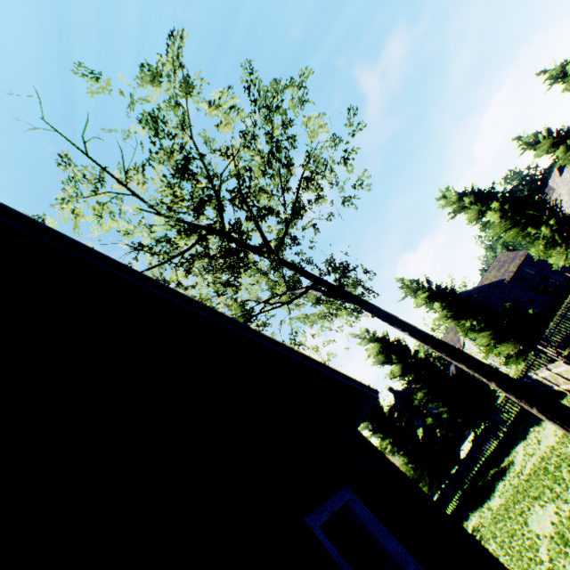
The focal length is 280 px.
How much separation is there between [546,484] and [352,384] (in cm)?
898

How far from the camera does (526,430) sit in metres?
15.0

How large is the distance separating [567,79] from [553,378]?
30.3 m

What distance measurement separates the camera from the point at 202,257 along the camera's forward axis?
16.1m

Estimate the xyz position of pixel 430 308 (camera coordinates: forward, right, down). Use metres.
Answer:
(25.64, 13.10, 2.12)

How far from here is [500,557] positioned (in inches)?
351

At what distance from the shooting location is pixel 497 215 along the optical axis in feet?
81.1

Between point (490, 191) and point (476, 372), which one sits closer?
point (476, 372)

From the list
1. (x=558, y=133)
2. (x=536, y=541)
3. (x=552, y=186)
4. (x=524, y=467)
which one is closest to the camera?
(x=536, y=541)

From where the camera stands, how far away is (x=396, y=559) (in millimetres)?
2584

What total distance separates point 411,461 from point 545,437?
11.7 meters

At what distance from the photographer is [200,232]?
12.9m

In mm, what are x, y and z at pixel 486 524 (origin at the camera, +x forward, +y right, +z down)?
(11742, 8311, 9852)

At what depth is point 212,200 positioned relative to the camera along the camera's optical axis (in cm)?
1445

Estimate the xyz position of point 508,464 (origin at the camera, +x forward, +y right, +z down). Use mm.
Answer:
(13883, 10911, 8742)

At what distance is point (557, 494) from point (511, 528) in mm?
2439

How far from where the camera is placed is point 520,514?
9312mm

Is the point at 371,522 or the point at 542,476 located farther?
the point at 542,476

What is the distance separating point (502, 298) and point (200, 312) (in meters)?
56.6

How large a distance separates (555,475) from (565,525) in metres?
2.72

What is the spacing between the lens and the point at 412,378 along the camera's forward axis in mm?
21859

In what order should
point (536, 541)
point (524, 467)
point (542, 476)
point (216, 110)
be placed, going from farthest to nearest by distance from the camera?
point (216, 110) > point (524, 467) > point (542, 476) > point (536, 541)

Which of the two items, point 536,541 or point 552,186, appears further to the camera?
point 552,186
